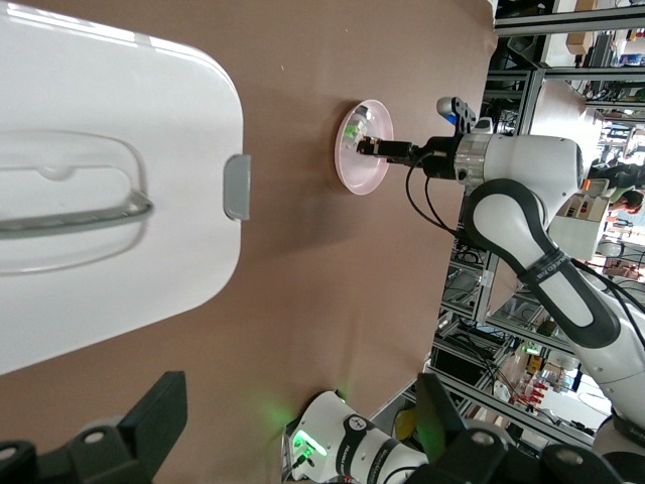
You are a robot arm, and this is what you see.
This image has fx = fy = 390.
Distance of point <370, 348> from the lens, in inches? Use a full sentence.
The camera is separated from point <370, 348> by 41.4 in.
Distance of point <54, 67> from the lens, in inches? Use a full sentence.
The camera is separated from point <54, 67> by 9.8 in.
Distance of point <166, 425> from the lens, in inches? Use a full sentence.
The camera is separated from point <166, 425> by 5.3 in.
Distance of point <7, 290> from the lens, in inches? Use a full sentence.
The camera is separated from point <7, 290> by 10.3 in.
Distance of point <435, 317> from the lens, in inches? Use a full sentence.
The camera is separated from point <435, 317> by 54.6 in.
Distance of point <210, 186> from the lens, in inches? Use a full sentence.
The camera is separated from point <210, 186> by 14.1 in.
